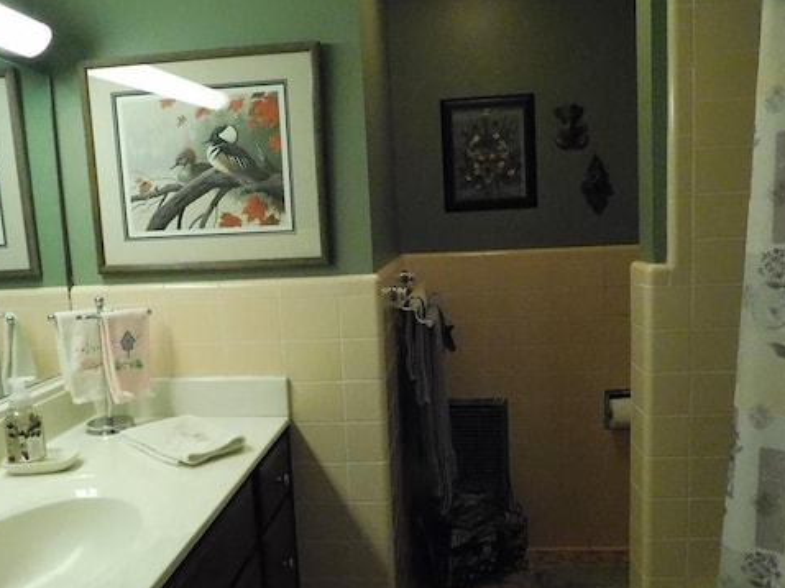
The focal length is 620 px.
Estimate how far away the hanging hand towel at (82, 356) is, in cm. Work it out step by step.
Edges: (74, 310), (84, 404)
Real size ≈ 24.2 cm
Apparent size = √((84 − 74)² + (404 − 310)²) = 95 px
Depth = focal length × real size / apparent size = 620 × 24.2 / 95 = 157.9 cm
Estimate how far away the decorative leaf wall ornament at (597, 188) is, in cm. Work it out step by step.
Edges: (589, 159), (605, 211)
Real size ≈ 21.5 cm
Apparent size = √((605 − 589)² + (211 − 159)²) = 54 px
Depth = focal length × real size / apparent size = 620 × 21.5 / 54 = 246.9 cm
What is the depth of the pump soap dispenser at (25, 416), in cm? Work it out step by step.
Edges: (19, 378), (27, 463)
Real size ≈ 18.7 cm
Apparent size = √((27 − 19)² + (463 − 378)²) = 85 px
Depth = focal length × real size / apparent size = 620 × 18.7 / 85 = 136.4 cm
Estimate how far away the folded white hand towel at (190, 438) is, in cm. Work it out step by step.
Edges: (120, 435), (243, 435)
Real size ≈ 29.0 cm
Apparent size = 243 − 120 = 123 px
Depth = focal length × real size / apparent size = 620 × 29.0 / 123 = 146.2 cm
